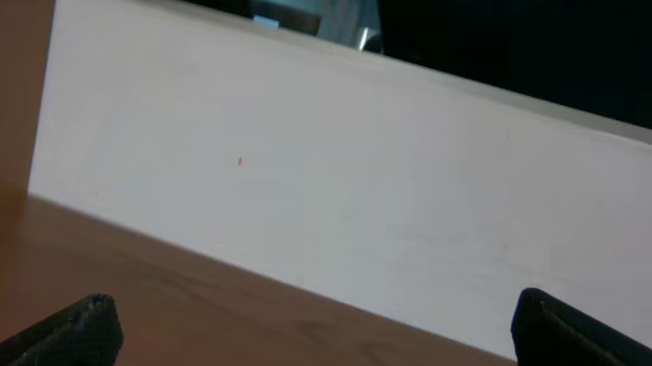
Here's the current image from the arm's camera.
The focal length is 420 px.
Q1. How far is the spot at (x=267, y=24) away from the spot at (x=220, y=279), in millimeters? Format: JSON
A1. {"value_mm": 389}

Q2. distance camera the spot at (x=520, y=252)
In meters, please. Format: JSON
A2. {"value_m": 0.609}

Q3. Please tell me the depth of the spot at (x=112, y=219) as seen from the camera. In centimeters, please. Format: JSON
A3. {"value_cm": 67.8}

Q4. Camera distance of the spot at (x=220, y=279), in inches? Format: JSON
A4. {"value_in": 24.1}

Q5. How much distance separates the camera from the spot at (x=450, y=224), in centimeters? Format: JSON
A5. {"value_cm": 61.4}

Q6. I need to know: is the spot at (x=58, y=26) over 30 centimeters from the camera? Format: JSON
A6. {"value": true}

